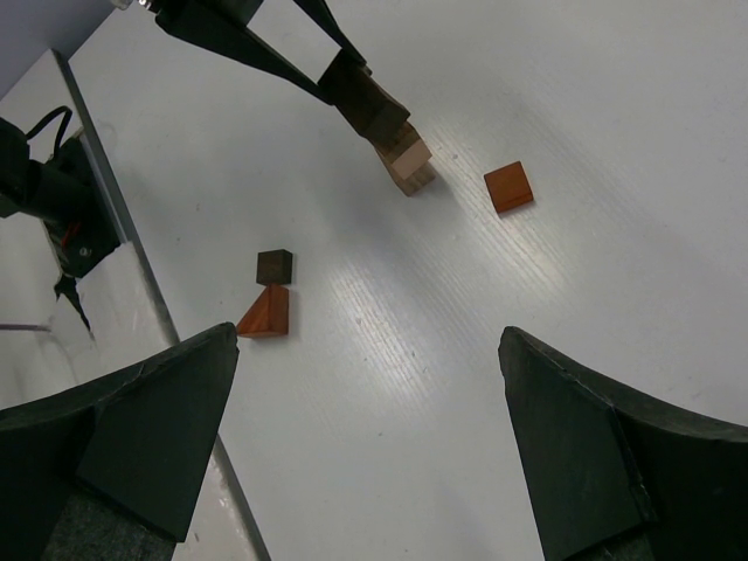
Input: For a two-finger grasp, how wide is the small dark brown block at [274, 263] in m? A rough figure will do. Leave out the unit.
Output: 0.03
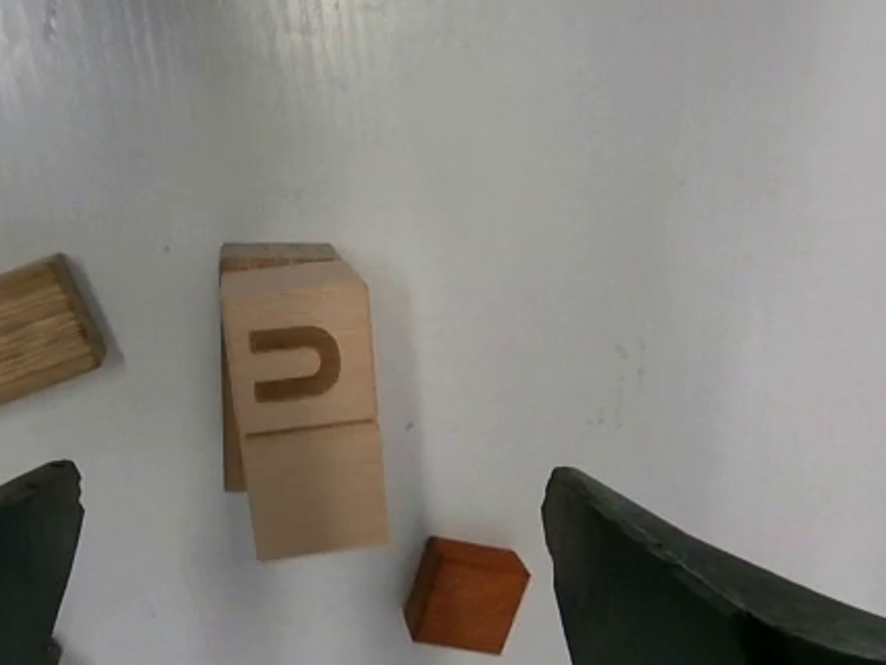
Input: For a two-finger grasp, how wide is the reddish-brown cube at [467, 593] in m? A rough figure will do. Leave out the unit.
Output: 0.03
